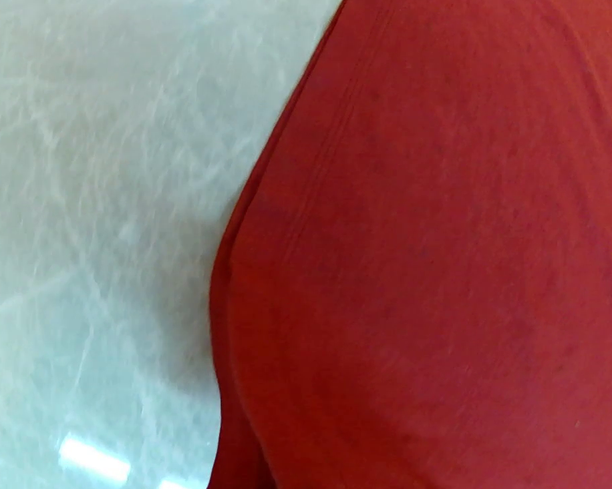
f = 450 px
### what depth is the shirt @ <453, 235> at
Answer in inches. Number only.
8.1

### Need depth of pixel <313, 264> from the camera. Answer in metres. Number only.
0.188

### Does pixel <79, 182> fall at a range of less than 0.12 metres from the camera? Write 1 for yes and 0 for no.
0

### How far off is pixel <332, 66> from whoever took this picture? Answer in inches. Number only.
7.8

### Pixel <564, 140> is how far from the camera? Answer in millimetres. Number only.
236

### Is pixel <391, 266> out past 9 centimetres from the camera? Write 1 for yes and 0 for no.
1

